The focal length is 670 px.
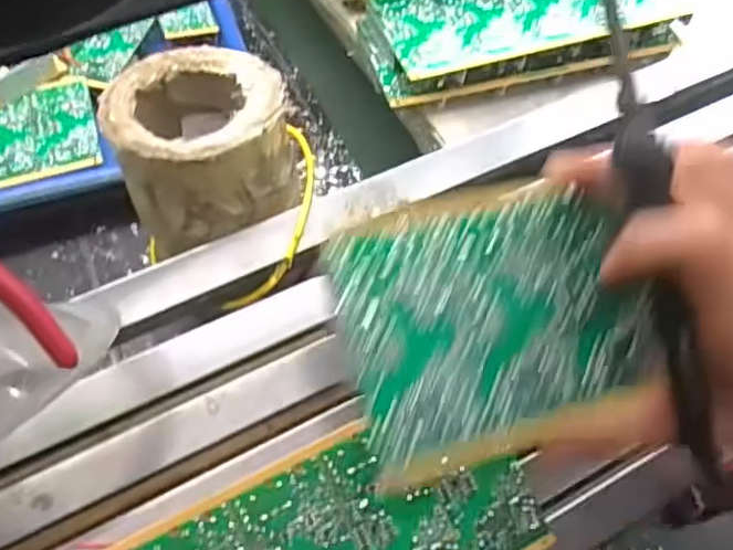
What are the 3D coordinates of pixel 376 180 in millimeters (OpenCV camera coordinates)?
(6, -55, 384)

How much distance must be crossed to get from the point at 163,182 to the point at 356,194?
104 mm

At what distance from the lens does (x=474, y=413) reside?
0.250 metres

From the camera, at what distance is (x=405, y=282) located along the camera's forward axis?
0.824ft

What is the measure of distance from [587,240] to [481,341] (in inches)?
2.51

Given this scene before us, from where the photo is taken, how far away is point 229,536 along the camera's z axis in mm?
304

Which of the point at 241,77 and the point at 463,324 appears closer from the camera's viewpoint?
the point at 463,324

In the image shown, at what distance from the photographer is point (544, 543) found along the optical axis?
0.330 m

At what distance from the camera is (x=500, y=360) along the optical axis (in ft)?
0.841

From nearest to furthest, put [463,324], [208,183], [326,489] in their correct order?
1. [463,324]
2. [326,489]
3. [208,183]

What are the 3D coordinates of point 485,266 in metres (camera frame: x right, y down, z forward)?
(0.047, -0.003, 0.260)

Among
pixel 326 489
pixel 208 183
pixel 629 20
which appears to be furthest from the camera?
pixel 629 20

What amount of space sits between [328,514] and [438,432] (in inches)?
3.74

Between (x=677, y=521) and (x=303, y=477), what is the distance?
22.3cm

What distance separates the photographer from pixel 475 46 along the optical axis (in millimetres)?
429

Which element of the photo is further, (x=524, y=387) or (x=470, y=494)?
(x=470, y=494)

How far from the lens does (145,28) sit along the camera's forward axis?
559mm

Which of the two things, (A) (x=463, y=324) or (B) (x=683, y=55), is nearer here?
(A) (x=463, y=324)

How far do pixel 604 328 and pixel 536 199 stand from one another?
0.059 m

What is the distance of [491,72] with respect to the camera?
0.446 meters

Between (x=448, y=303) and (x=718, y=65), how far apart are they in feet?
1.020

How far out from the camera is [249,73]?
14.84 inches

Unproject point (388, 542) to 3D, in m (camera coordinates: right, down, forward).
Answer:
(0.011, 0.124, 0.316)
